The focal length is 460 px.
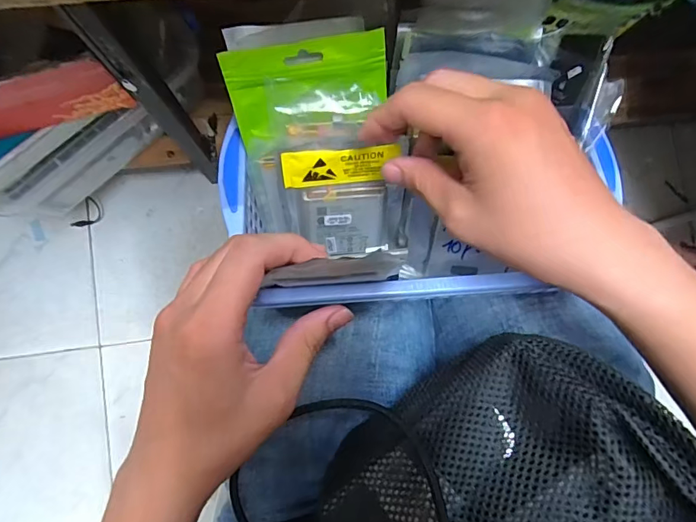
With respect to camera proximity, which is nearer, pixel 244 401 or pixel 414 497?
pixel 244 401

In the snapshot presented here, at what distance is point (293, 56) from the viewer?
27.0 centimetres

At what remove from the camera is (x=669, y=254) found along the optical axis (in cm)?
22.1

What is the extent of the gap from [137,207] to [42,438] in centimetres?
47.8

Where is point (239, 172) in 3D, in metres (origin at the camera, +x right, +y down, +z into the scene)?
(-0.074, -0.061, 0.316)

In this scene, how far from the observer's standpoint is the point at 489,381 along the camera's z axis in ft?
0.884

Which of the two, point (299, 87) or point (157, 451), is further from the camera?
point (299, 87)

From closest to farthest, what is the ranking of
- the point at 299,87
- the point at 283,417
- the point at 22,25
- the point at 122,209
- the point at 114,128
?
the point at 283,417
the point at 299,87
the point at 22,25
the point at 114,128
the point at 122,209

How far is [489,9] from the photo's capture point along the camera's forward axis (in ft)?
1.037

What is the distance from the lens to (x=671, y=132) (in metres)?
0.968

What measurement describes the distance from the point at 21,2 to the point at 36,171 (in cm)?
47.6

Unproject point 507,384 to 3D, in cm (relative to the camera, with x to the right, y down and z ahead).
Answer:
(9.2, 7.1, 26.5)

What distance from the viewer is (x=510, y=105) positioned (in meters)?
0.210

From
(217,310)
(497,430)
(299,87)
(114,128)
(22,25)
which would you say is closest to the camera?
(217,310)

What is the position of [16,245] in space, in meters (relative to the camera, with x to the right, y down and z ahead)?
(-0.634, -0.030, 0.882)

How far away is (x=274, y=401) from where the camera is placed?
0.229m

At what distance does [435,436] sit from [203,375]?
0.450 ft

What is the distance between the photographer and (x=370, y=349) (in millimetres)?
344

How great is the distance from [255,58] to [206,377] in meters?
0.182

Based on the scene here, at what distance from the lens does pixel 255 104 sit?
295 mm

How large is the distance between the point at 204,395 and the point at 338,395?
0.443 feet

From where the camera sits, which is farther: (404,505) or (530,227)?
(404,505)

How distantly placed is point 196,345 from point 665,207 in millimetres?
1121
